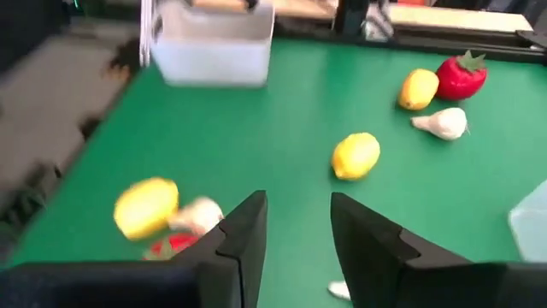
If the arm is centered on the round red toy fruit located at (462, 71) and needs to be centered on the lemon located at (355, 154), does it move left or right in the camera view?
left

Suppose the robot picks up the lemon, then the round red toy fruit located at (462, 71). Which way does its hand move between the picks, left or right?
right

